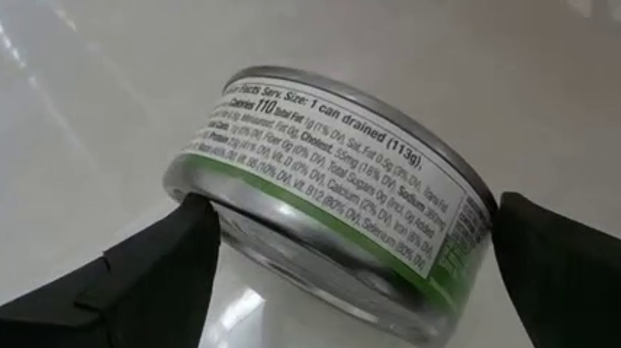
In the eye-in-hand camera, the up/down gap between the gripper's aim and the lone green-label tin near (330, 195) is 0.6 inches up.
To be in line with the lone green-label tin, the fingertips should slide 0.3 inches left.
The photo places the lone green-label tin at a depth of 3.5 inches.
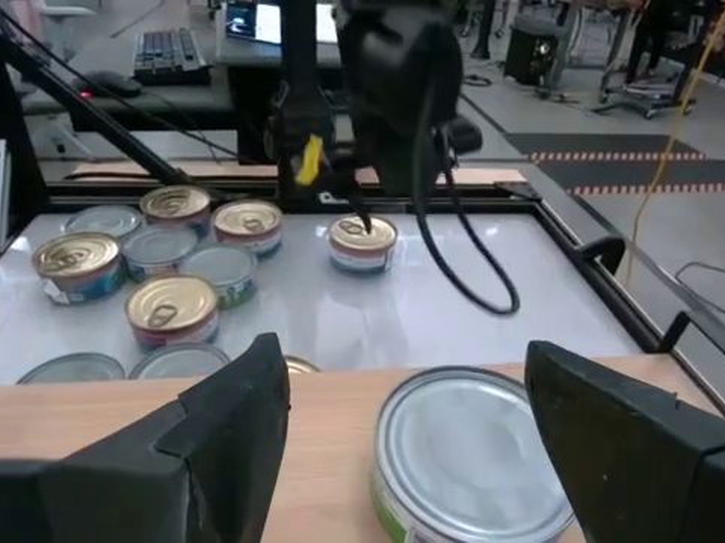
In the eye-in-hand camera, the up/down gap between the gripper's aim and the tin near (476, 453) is 3.0 inches down.
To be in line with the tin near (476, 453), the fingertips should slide 1.3 inches right.
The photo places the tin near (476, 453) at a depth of 7.4 inches.
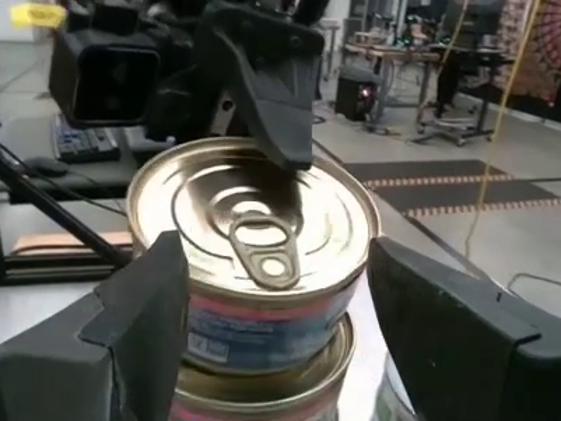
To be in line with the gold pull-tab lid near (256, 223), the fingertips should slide 0.2 inches left.
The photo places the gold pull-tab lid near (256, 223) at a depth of 6.1 inches.
